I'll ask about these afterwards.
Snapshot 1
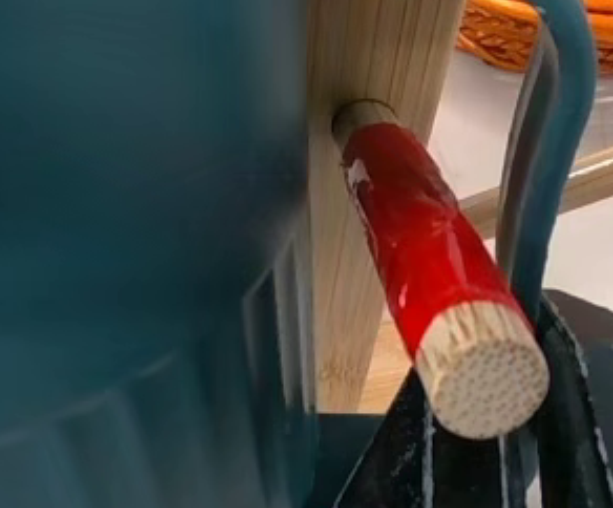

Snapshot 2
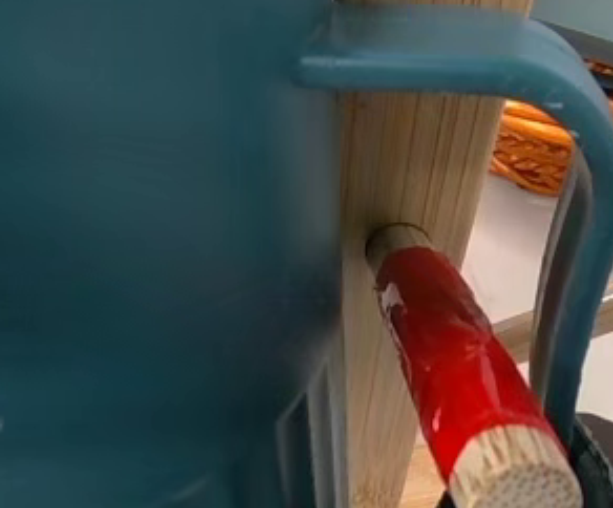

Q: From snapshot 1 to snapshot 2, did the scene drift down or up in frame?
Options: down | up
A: down
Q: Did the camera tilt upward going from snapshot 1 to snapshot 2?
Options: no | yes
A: yes
